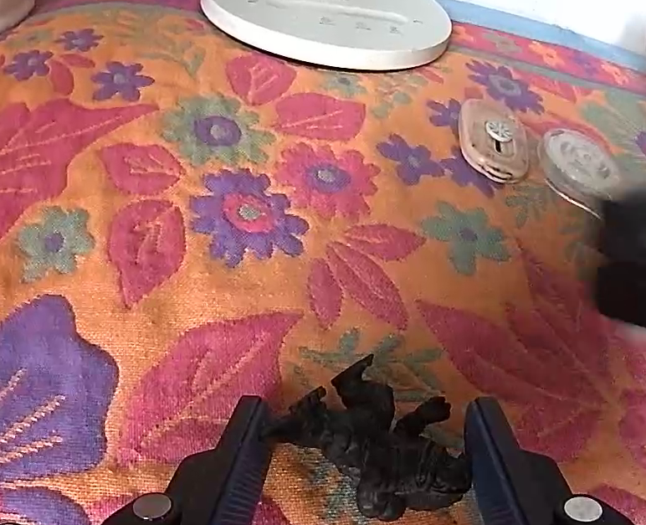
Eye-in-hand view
Question: Is the surface at <229, 79> nearer the camera than the surface at <576, 95>, or is it the reverse?
Answer: surface at <229, 79>

Question: At what distance from the camera does the surface at <364, 328> appear in inches? Leave out the unit.
Answer: 6.0

Question: Is the surface at <110, 186> nearer than 3 inches to the camera or not?
Answer: Nope.

Question: Find the distance between the surface at <500, 198> and the camera. [inches] Leave out the unit.
Answer: 8.2

Question: For the surface at <196, 480> and the surface at <219, 257>, which is farther from the camera?
Answer: surface at <219, 257>

Question: Give the 3D distance separating the surface at <219, 257> and the surface at <110, 186>. [inches] Leave out the unit.
Answer: 2.0

